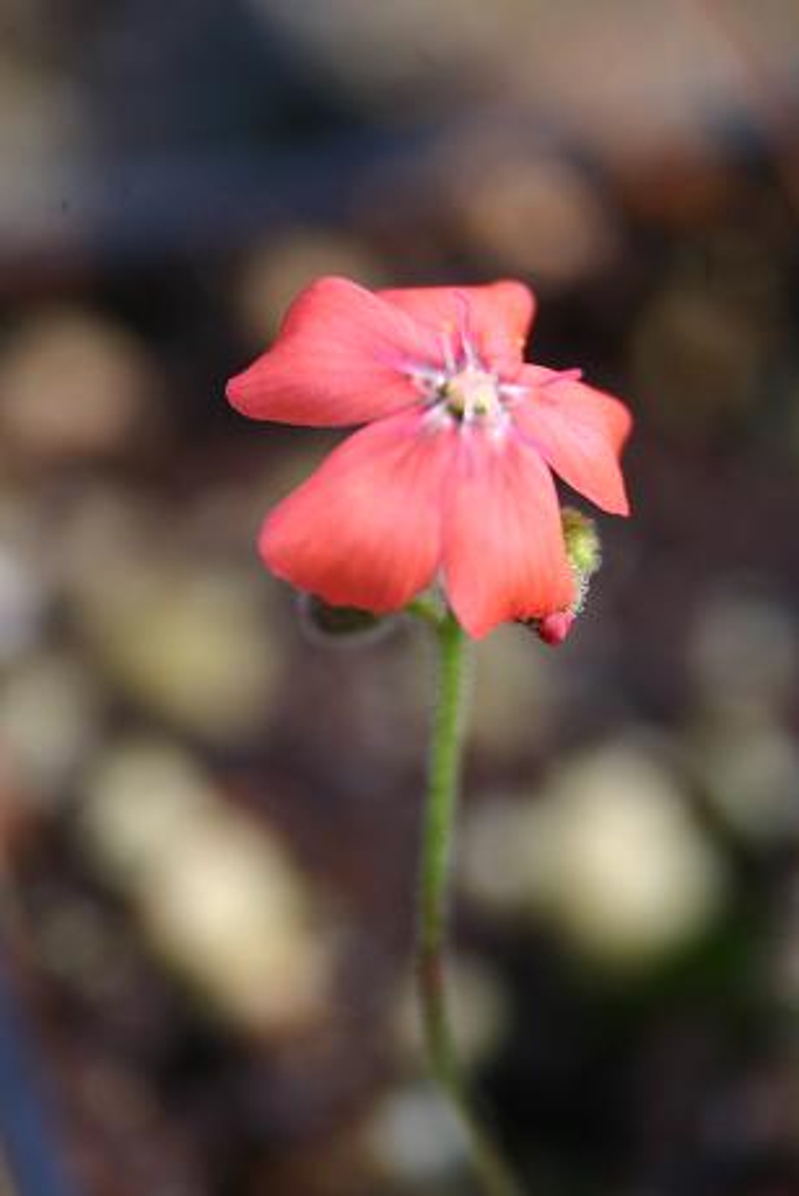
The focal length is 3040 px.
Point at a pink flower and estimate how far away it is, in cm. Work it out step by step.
Location: (431, 450)
Edge pixels: (286, 325), (572, 574)
Span in the image = sqrt((572 - 286)^2 + (574 - 325)^2) = 379 px
Physical span: about 1.5 cm
Distance = focal length * physical span / span in the image = 3040 * 1.5 / 379 = 12.0 cm
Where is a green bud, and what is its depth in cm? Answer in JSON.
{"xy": [338, 621], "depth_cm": 12.5}
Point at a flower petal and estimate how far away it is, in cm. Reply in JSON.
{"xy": [335, 359], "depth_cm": 11.9}
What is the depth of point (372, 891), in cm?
18.1
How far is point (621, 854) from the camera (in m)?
0.174
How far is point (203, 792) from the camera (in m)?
0.184
